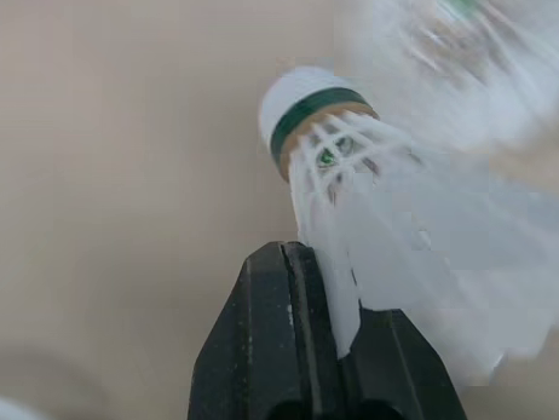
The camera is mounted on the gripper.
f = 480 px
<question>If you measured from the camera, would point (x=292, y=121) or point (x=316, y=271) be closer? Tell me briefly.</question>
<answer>Point (x=316, y=271) is closest.</answer>
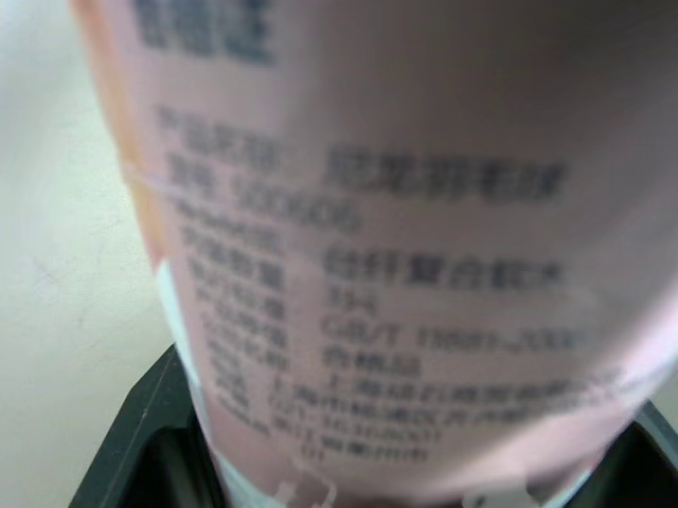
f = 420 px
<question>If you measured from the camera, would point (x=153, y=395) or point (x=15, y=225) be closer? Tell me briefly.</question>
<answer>Point (x=153, y=395) is closest.</answer>
